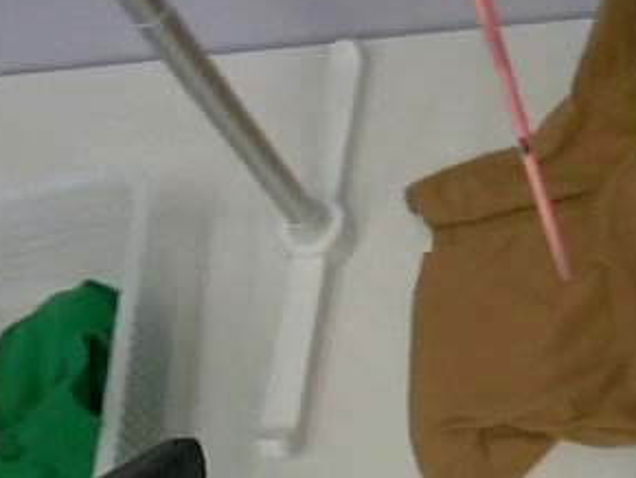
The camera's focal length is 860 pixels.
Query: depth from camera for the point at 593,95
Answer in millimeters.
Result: 623 mm
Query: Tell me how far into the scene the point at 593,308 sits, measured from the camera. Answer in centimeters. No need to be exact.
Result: 58 cm
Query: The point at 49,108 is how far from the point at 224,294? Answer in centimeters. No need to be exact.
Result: 33 cm
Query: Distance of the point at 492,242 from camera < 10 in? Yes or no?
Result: No
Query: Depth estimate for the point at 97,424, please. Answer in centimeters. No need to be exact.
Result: 58 cm
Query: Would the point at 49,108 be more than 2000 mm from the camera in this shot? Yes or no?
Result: No
